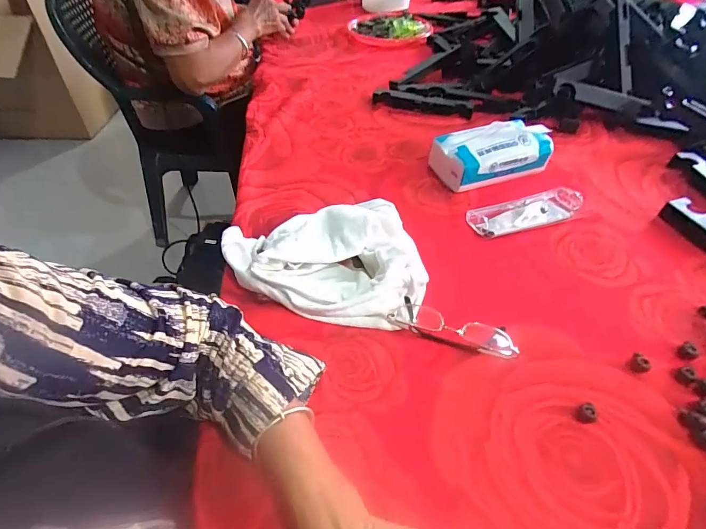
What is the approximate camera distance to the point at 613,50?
0.735 metres

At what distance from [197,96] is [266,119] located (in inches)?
7.95

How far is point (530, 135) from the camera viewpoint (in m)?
0.591

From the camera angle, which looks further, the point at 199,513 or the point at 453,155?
the point at 453,155

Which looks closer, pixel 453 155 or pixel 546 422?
pixel 546 422

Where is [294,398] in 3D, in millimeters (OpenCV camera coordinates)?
(-47, 107, 315)

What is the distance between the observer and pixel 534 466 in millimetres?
346

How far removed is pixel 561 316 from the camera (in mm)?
450

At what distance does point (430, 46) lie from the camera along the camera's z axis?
967mm

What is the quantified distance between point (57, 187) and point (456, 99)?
55.07 inches

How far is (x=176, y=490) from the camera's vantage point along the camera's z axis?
0.348 m

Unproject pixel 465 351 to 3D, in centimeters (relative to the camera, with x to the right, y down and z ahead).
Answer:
(11.4, 9.0, 41.9)

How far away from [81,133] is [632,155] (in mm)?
1842

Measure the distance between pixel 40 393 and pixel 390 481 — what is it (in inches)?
10.42

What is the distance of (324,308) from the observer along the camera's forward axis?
0.426 m

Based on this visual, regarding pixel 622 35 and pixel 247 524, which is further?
pixel 622 35

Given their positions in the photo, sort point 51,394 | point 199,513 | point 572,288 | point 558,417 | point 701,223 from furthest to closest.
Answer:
1. point 701,223
2. point 572,288
3. point 558,417
4. point 199,513
5. point 51,394

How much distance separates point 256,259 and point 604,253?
0.423 metres

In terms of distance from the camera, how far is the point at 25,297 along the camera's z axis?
199 millimetres

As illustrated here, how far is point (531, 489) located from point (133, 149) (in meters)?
1.652

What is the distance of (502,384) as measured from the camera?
394 millimetres

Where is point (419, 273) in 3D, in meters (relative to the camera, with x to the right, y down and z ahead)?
(0.070, 0.010, 0.435)

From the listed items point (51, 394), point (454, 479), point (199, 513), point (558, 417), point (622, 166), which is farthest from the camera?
point (622, 166)
